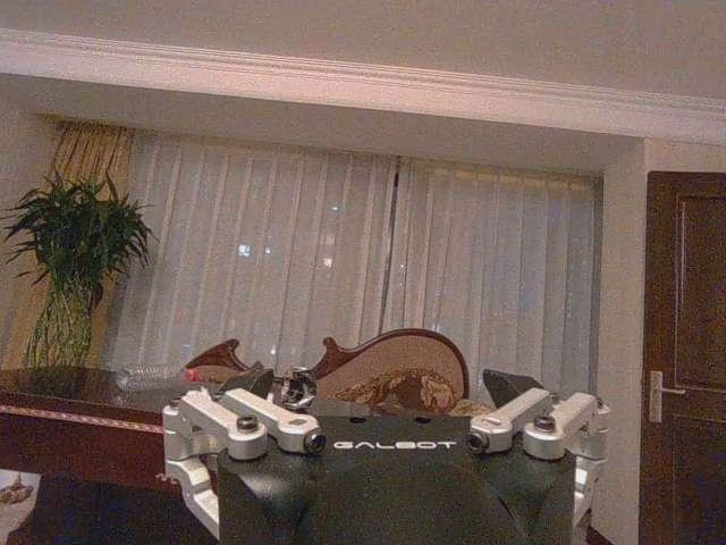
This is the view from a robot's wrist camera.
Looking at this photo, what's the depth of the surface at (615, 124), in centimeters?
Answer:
245.1 cm
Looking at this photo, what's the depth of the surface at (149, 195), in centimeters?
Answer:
339.9 cm
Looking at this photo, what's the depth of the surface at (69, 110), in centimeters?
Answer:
309.7 cm
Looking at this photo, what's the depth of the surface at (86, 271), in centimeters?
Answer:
256.4 cm
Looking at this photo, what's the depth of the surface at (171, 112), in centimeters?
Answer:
294.6 cm
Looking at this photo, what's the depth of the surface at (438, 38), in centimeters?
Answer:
220.8 cm
